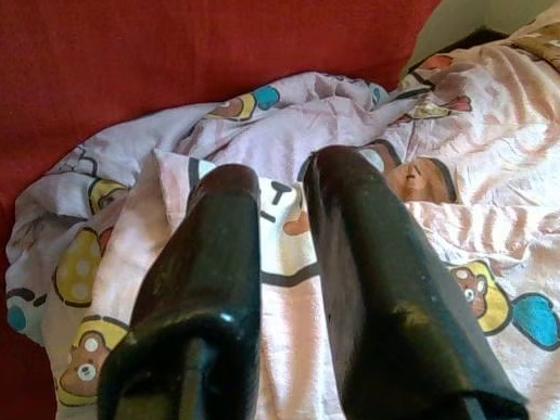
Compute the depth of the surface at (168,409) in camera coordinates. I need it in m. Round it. 0.06
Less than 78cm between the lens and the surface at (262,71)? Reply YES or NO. YES
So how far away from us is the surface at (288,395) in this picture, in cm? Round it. 30
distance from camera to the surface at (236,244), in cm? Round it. 7
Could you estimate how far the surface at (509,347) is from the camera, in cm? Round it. 34
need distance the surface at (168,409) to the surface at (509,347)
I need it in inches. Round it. 14
